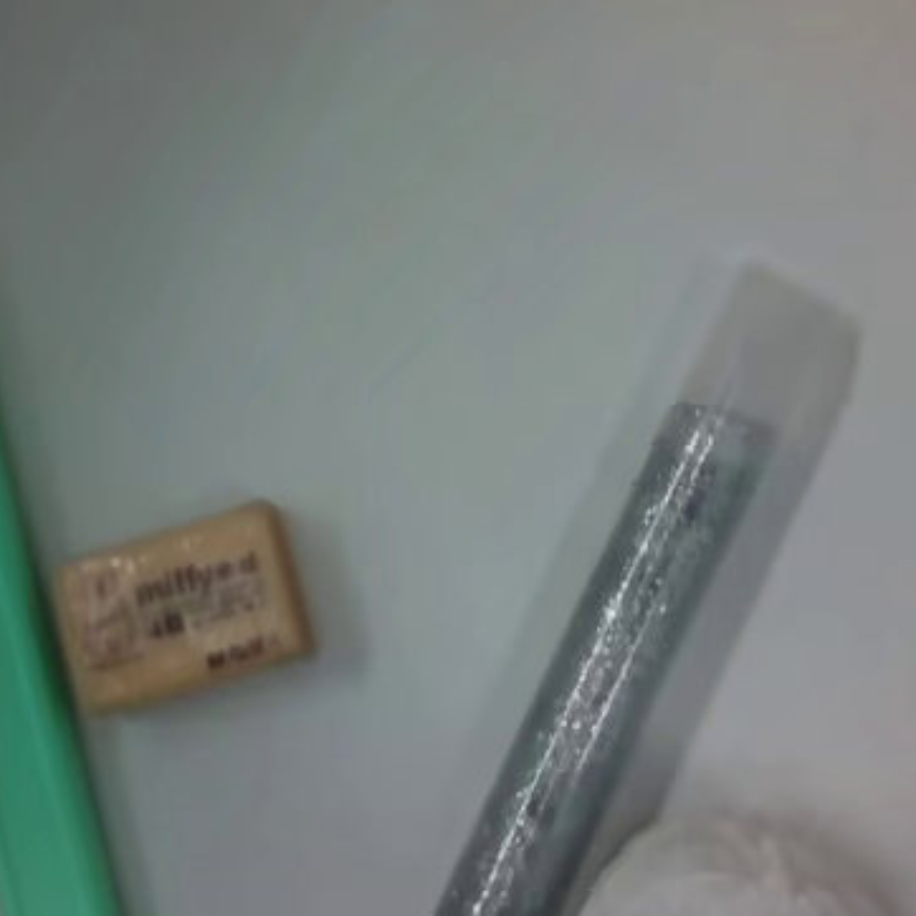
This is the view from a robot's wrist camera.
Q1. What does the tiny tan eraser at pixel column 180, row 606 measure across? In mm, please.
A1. 22 mm

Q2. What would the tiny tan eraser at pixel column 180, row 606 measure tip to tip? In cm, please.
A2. 3.3 cm

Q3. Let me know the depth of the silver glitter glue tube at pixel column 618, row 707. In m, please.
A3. 0.206 m

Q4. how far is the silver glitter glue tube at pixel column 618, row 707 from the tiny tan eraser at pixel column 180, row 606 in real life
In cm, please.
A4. 6.0 cm

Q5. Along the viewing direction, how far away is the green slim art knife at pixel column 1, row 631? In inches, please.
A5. 8.3 in

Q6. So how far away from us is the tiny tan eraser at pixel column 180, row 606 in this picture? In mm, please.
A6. 205 mm

